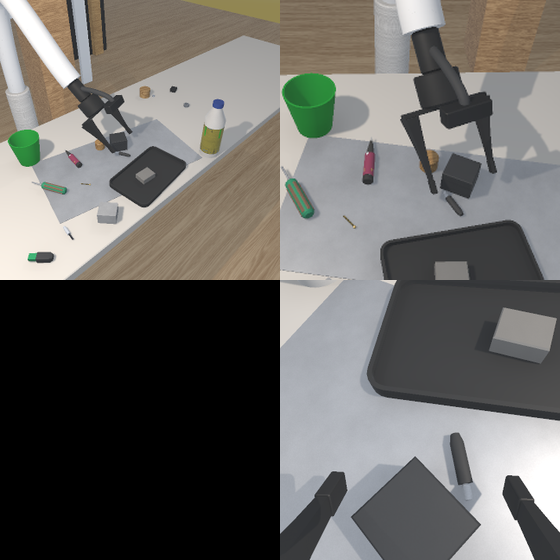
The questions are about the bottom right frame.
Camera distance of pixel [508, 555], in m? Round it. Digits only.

0.12

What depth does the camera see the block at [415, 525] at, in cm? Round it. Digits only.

10

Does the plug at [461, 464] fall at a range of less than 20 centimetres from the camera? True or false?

True.

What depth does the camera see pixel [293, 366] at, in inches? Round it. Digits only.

8

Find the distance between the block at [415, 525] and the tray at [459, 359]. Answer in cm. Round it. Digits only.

13

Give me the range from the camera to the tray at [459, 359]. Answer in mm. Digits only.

177

